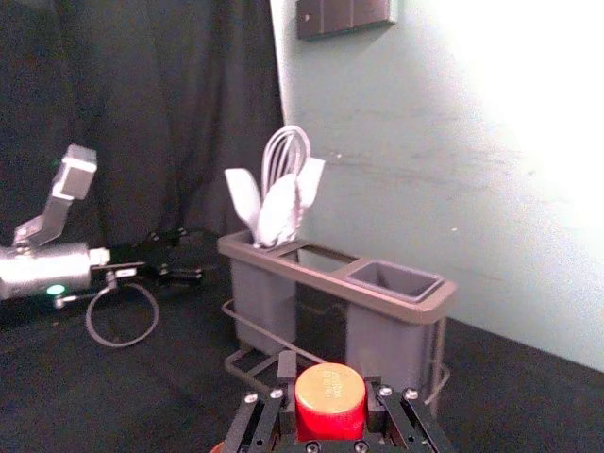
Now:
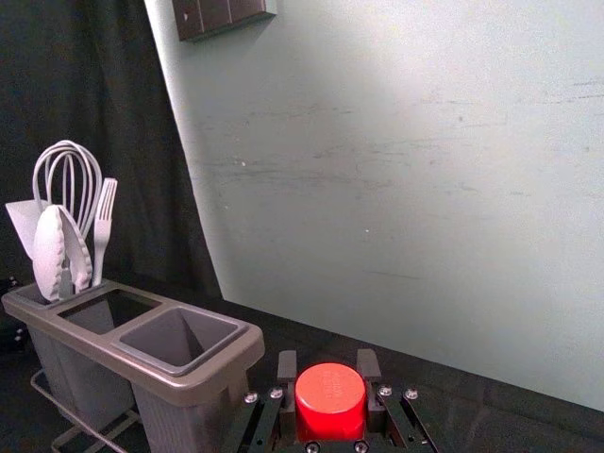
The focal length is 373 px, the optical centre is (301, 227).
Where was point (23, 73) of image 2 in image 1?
[167, 60]
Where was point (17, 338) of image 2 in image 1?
[198, 276]
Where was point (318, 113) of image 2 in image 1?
[423, 117]
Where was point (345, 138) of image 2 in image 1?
[447, 142]
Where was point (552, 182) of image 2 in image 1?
out of view
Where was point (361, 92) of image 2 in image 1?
[470, 102]
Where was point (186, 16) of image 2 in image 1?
[307, 17]
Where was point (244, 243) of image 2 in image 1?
[328, 229]
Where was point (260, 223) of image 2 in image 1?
[346, 211]
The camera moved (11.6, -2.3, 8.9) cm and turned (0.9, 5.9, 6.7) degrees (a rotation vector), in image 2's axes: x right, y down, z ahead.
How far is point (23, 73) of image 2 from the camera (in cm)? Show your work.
Match in image 1: (167, 60)
Lens distortion: small
Corrected for the turn = (167, 60) rotated by (-0.9, -5.9, -6.7) degrees = (104, 79)
Disparity in x = 104 − 23 = 81 px
Pixels from centre = 104 − 301 = -197 px
Depth = (focal length × move right − pixels from centre × move ahead) / disparity = (373 × 11.6 − (-197) × 8.9) / 81 = (4326.8 − (-1753.3)) / 81 = 6080.1 / 81 = 75.1 cm
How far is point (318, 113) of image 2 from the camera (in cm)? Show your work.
Match in image 1: (423, 117)
Lens distortion: small
Corrected for the turn = (423, 117) rotated by (-0.9, -5.9, -6.7) degrees = (369, 115)
Disparity in x = 369 − 318 = 51 px
Pixels from centre = 369 − 301 = 68 px
Depth = (focal length × move right − pixels from centre × move ahead) / disparity = (373 × 11.6 − 68 × 8.9) / 51 = (4326.8 − 605.2) / 51 = 3721.6 / 51 = 73.0 cm
